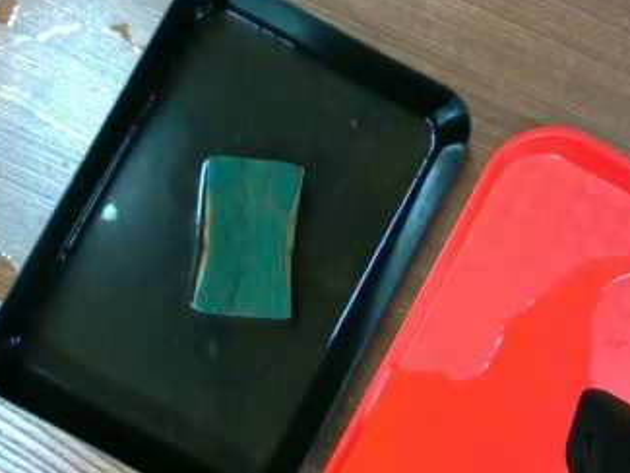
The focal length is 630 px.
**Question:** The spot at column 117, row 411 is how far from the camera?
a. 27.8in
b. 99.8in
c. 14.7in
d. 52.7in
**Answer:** c

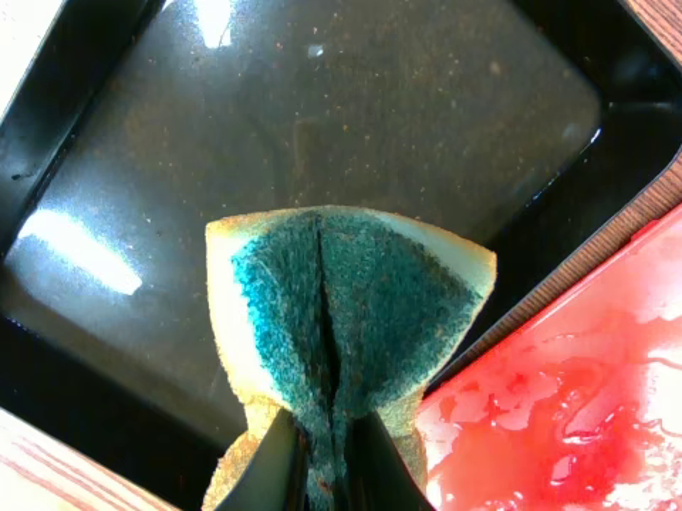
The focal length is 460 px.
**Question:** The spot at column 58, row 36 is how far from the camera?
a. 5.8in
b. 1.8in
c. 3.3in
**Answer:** a

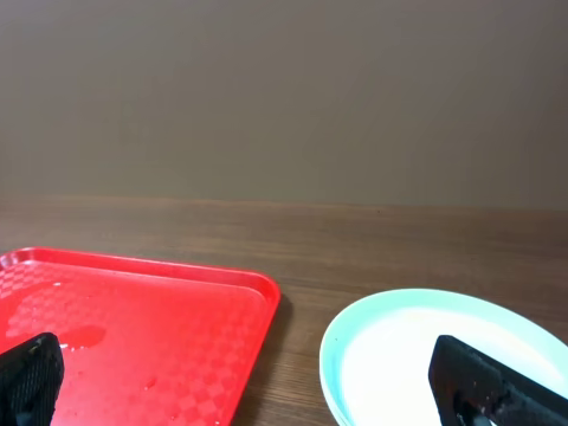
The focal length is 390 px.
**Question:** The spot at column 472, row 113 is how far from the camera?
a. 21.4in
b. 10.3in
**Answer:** a

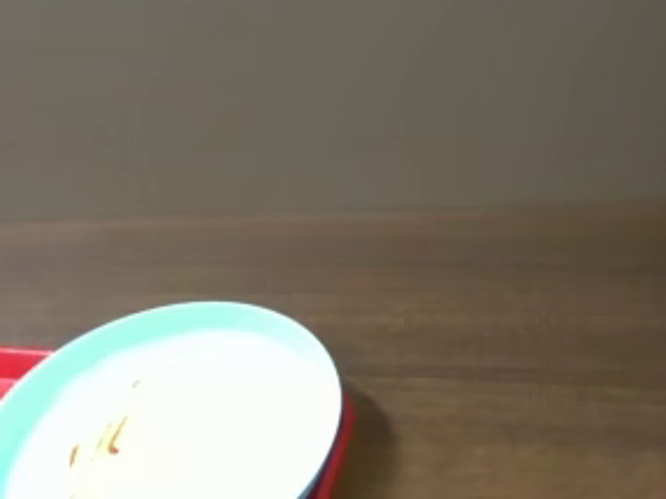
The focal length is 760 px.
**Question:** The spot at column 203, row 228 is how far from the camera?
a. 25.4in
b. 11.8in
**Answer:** a

